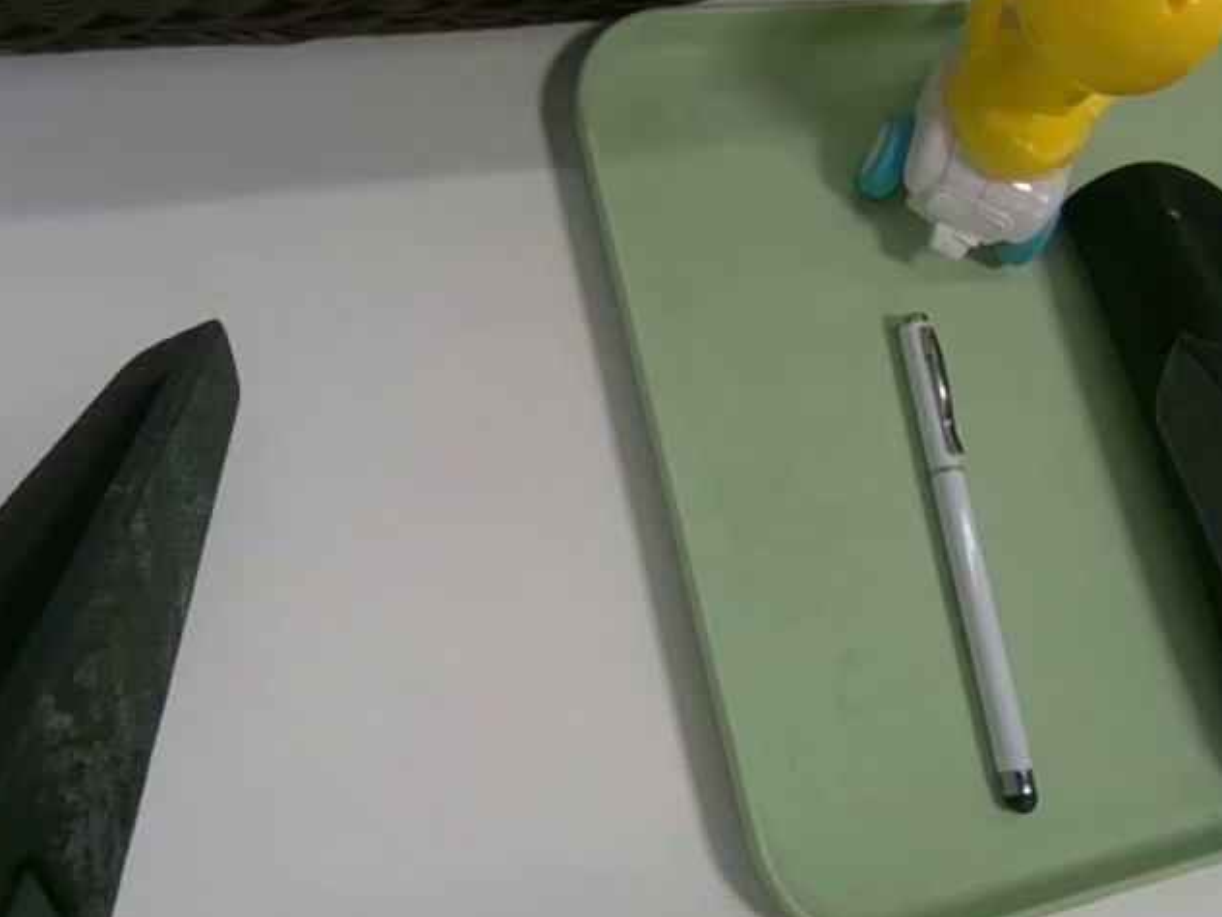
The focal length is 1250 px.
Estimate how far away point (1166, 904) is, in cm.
32.9
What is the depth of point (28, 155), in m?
0.325
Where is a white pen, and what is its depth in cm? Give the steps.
Position in the image: (921, 354)
Endpoints: (913, 315), (1022, 812)
Span in the image = √((1022 − 913)² + (812 − 315)²) = 509 px
Physical span ≈ 13.8 cm
Distance = focal length × physical span / span in the image = 1250 × 13.8 / 509 = 33.9 cm
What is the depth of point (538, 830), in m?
0.299
